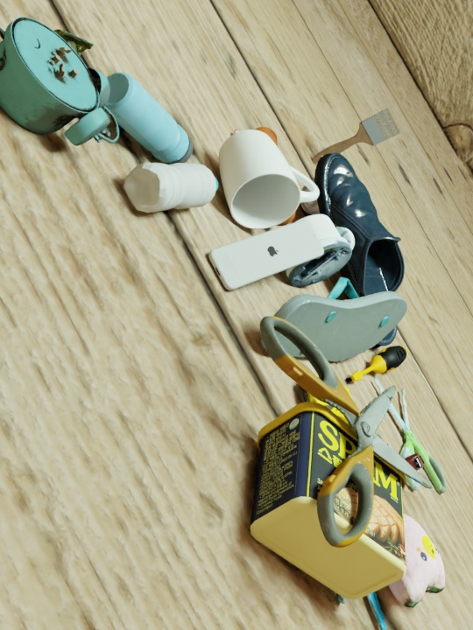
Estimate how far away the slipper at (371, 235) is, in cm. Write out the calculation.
Opposite edges: (333, 153), (383, 291)
Actual size across the line of sight ≈ 19.4 cm
Size in the image = √((383 − 333)² + (291 − 153)²) = 147 px
Focal length ≈ 800 px
Distance from the camera = focal length × actual size ÷ size in the image = 800 × 19.4 ÷ 147 = 105.6 cm
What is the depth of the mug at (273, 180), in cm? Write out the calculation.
Opposite edges: (225, 141), (289, 220)
Actual size across the line of sight ≈ 11.7 cm
Size in the image = √((289 − 225)² + (220 − 141)²) = 102 px
Distance from the camera = focal length × actual size ÷ size in the image = 800 × 11.7 ÷ 102 = 91.8 cm
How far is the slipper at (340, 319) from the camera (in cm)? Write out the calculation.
Opposite edges: (281, 345), (403, 297)
Actual size across the line of sight ≈ 14.6 cm
Size in the image = √((403 − 281)² + (345 − 297)²) = 131 px
Distance from the camera = focal length × actual size ÷ size in the image = 800 × 14.6 ÷ 131 = 89.2 cm
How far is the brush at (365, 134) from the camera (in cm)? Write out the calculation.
Opposite edges: (312, 161), (394, 120)
Actual size across the line of sight ≈ 14.4 cm
Size in the image = √((394 − 312)² + (161 − 120)²) = 92 px
Distance from the camera = focal length × actual size ÷ size in the image = 800 × 14.4 ÷ 92 = 125.2 cm
